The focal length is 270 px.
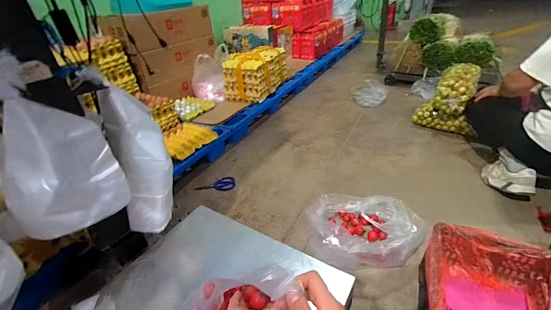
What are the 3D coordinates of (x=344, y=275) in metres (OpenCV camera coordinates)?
(0.189, 0.327, 0.722)

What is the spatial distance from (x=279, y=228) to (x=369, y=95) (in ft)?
4.705

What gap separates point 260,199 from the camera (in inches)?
49.43

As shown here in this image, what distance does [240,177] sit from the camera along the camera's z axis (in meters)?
1.417

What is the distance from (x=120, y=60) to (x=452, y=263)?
1.991m

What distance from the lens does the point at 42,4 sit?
68.0 centimetres

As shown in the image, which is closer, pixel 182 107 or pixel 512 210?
pixel 512 210

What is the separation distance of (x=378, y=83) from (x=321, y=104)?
0.466 meters

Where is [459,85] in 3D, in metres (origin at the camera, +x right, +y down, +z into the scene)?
(1.023, -0.389, 1.479)

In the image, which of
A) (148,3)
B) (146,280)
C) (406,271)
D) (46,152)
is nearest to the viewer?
(46,152)

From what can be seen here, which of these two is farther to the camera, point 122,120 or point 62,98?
point 122,120

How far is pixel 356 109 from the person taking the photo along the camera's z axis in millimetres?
2062

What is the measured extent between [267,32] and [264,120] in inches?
42.41

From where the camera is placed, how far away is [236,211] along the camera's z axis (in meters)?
1.213

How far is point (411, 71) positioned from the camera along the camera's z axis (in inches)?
90.05

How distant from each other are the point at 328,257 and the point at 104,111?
2.713 feet

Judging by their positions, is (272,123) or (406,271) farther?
(272,123)

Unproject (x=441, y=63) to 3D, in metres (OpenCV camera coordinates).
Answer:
(1.352, -0.744, 2.159)

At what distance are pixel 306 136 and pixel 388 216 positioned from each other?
0.800 metres

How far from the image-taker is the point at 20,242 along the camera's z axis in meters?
0.604

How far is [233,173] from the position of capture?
1.449 metres

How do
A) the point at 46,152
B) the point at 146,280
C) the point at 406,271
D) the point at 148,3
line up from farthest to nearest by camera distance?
the point at 148,3 → the point at 406,271 → the point at 146,280 → the point at 46,152

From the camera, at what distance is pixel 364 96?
82.41 inches
